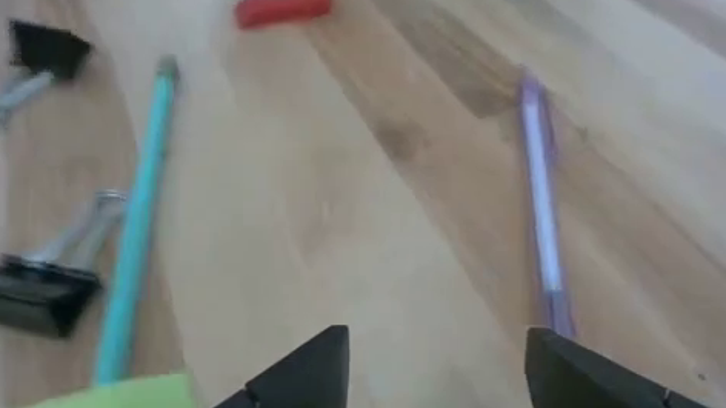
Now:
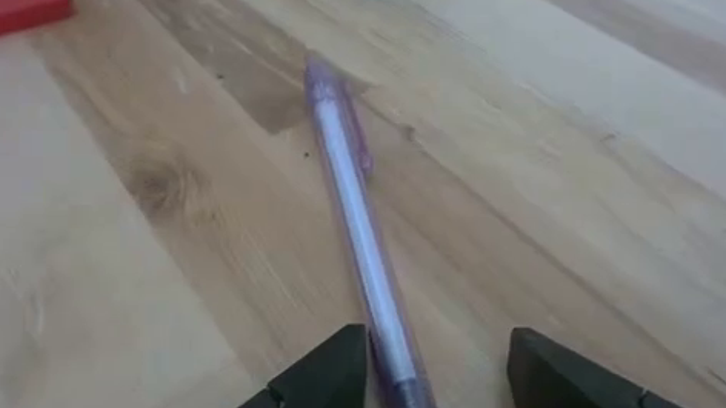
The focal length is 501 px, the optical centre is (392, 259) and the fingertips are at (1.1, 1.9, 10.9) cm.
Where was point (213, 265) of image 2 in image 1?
[436, 196]
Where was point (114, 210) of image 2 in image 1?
[367, 152]
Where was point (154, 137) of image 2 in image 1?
[392, 108]
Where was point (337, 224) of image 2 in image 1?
[527, 187]
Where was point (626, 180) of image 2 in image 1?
out of view
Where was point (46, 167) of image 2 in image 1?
[321, 117]
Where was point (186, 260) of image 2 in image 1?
[418, 191]
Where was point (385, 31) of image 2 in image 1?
[565, 53]
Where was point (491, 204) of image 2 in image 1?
[646, 193]
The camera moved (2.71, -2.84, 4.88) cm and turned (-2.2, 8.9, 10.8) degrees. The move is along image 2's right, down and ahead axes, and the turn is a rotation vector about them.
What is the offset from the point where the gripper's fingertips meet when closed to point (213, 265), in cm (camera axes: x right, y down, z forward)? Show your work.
Match in image 1: (436, 196)
Lens distortion: small
With the camera's turn undone = (436, 196) rotated by (2.2, -8.9, -10.8) degrees = (344, 177)
Shift in x = 344 - 213 = 131 px
Pixels from centre = 344 - 392 = -48 px
Depth = (focal length × move right - pixels from centre × move ahead) / shift = (501 × 2.71 - (-48) × 4.88) / 131 = (1357.71 - (-234.24)) / 131 = 1591.95 / 131 = 12.2 cm
Right of the camera = (x - centre x) × depth / focal length = (213 - 392) × 12.2 / 501 = -4.4 cm
Down from the camera = (y - centre y) × depth / focal length = (265 - 259) × 12.2 / 501 = 0.1 cm
From the fingertips = (right, down, depth) - fingertips = (-4.4, 0.1, 12.2) - (1.1, 1.9, 10.9) = (-5.5, -1.8, 1.3) cm
Between the fingers? no
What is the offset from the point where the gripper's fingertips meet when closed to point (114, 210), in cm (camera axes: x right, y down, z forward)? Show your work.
Match in image 1: (367, 152)
Lens distortion: small
With the camera's turn undone = (367, 152) rotated by (2.2, -8.9, -10.8) degrees = (265, 143)
Shift in x = 265 - 114 = 151 px
Pixels from centre = 265 - 392 = -127 px
Depth = (focal length × move right - pixels from centre × move ahead) / shift = (501 × 2.71 - (-127) × 4.88) / 151 = (1357.71 - (-619.76)) / 151 = 1977.47 / 151 = 13.1 cm
Right of the camera = (x - centre x) × depth / focal length = (114 - 392) × 13.1 / 501 = -7.3 cm
Down from the camera = (y - centre y) × depth / focal length = (210 - 259) × 13.1 / 501 = -1.3 cm
From the fingertips = (right, down, depth) - fingertips = (-7.3, -1.3, 13.1) - (1.1, 1.9, 10.9) = (-8.4, -3.2, 2.2) cm
Between the fingers? no
